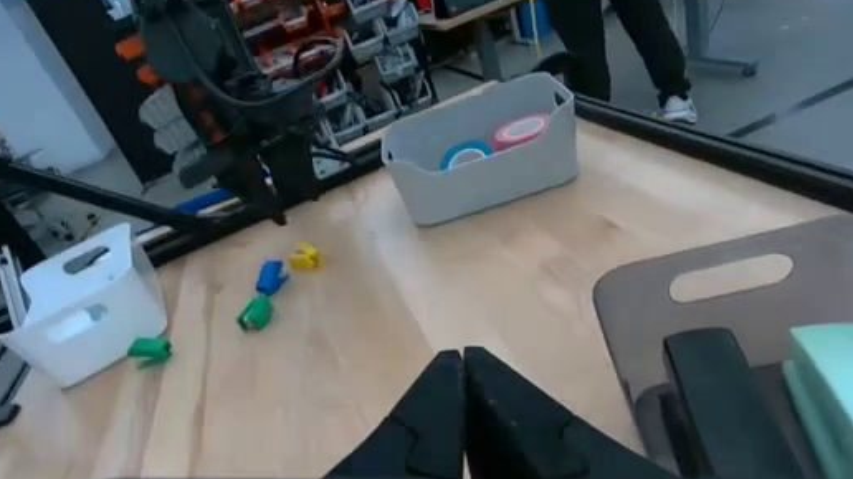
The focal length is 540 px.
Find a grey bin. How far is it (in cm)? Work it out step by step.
Pixel: (443, 194)
Edges: (392, 178), (574, 119)
Apparent size = sqrt((574 - 392)^2 + (178 - 119)^2) = 191 px
Real size: about 18.2 cm
Distance from the camera = focal length * real size / apparent size = 540 * 18.2 / 191 = 51.5 cm
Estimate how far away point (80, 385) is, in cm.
53.7
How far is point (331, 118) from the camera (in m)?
2.32
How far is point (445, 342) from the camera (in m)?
0.40
